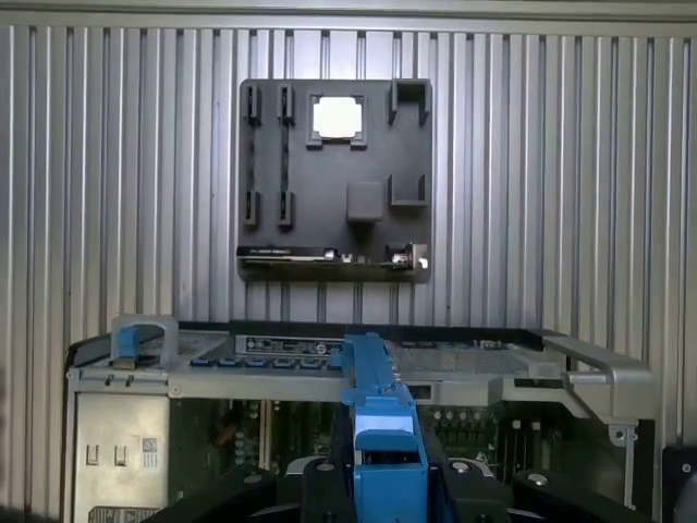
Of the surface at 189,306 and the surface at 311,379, the surface at 189,306 is lower.
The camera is 0.463 metres above the tabletop.
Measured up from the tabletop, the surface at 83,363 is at 0.158 metres.
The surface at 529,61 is 0.000 metres above the tabletop.
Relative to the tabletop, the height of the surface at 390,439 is 0.343 metres.
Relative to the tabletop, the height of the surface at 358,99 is 0.017 metres.
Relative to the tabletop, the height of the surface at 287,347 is 0.018 metres.
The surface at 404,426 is 0.338 metres above the tabletop.
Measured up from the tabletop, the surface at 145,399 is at 0.164 metres.
